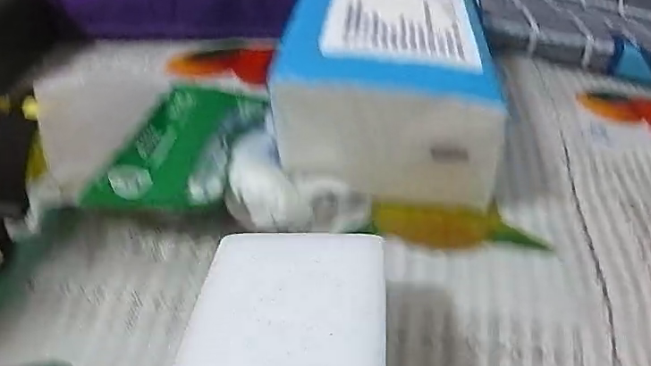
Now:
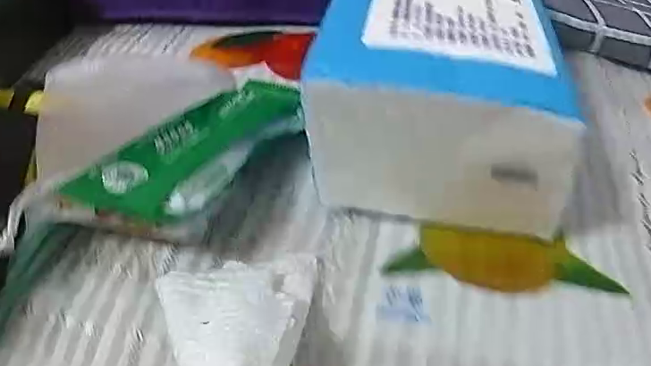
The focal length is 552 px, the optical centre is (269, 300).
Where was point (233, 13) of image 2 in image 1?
[204, 28]
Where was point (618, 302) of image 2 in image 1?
[547, 256]
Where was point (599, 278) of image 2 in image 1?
[529, 238]
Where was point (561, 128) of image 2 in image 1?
[488, 114]
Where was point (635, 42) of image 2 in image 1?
[567, 43]
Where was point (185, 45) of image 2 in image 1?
[161, 58]
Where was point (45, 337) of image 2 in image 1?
[51, 303]
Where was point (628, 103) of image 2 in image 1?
[559, 95]
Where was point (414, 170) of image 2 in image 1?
[364, 153]
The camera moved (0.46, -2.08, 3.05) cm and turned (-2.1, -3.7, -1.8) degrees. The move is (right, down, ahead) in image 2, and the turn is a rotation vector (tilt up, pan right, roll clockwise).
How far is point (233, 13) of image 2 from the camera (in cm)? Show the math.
Same point in image 1: (204, 28)
Lens distortion: too large to triangulate
Depth by eye ≈ 29.0 cm
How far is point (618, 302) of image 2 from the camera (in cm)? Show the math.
Same point in image 1: (547, 256)
Lens distortion: too large to triangulate
Depth by eye ≈ 16.0 cm
